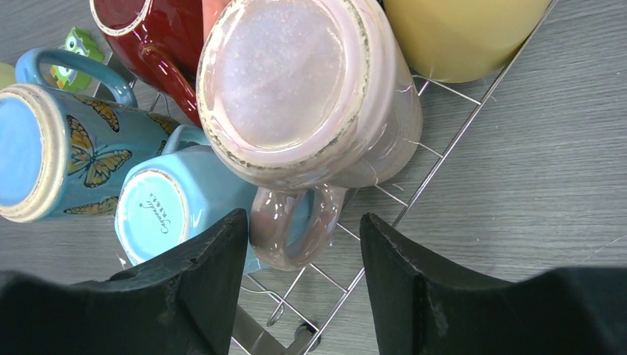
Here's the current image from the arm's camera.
Does the butterfly mug at (77, 138) lie on the left-hand or right-hand side of the gripper?
Left.
Compute the distance along the gripper's forward axis from the finger tips to the light blue mug at (183, 190). (in mm) Roughly is fine.
8 mm.
do i go right to grab the tan mug at (460, 36)? Return a boolean.
True
Advance the TCP 30 mm along its approach direction: would it remain short of the tan mug at (460, 36)? Return a boolean.
True
sideways move needed to align with the dish rack at (253, 338)? (in mm) Roughly is fine.
39 mm to the left.
Lateral offset direction of the light blue mug at (183, 190) relative to the TCP: left or right?
Left.
